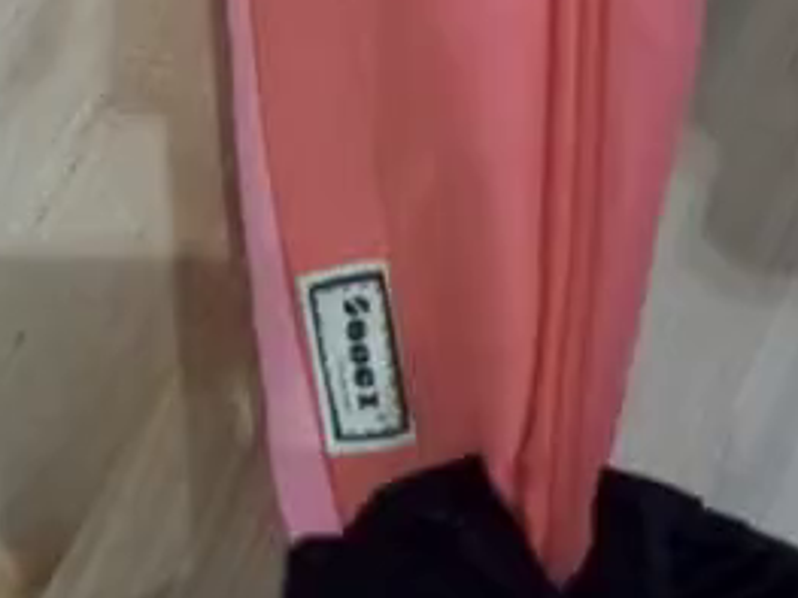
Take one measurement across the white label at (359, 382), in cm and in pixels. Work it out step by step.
Physical size ≈ 3.6 cm
Edge pixels: (341, 269), (370, 449)
Size in the image = √((370 − 341)² + (449 − 269)²) = 182 px
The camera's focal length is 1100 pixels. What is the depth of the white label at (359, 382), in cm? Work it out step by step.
Distance = focal length × physical size ÷ size in the image = 1100 × 3.6 ÷ 182 = 21.8 cm
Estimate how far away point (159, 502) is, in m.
0.246
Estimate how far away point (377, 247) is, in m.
0.209
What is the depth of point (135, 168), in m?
0.245
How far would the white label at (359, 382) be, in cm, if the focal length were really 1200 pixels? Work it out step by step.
Distance = focal length × physical size ÷ size in the image = 1200 × 3.6 ÷ 182 = 23.7 cm
